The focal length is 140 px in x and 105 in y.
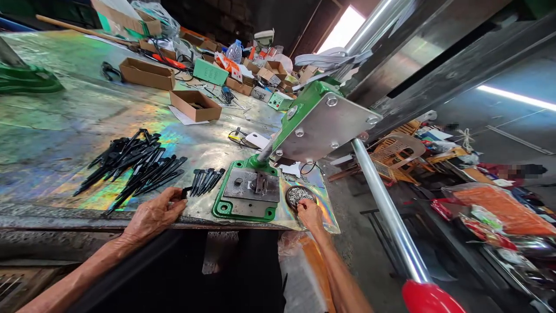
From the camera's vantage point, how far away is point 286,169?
52.4 centimetres

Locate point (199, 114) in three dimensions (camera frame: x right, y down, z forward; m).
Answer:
(-0.267, -0.203, 0.490)

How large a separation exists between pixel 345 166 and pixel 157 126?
2056 millimetres

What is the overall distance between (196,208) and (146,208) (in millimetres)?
116

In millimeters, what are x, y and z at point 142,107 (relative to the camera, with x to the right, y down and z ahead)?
(-449, -222, 466)

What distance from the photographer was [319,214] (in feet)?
1.192

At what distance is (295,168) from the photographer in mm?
561

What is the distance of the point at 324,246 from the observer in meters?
0.293

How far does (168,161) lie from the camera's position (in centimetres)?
37.1

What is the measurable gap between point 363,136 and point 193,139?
18.91 inches

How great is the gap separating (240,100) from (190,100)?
1.011ft

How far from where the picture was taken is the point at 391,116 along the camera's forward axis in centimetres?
118.8

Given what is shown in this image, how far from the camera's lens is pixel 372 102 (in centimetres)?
13.5

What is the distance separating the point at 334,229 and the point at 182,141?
622mm

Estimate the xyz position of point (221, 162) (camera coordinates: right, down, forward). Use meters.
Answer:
(-0.173, 0.022, 0.447)

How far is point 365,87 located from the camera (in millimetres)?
124

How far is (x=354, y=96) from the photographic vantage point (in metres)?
0.131

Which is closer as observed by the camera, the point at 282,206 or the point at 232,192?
the point at 232,192

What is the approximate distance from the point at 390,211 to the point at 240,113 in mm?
735
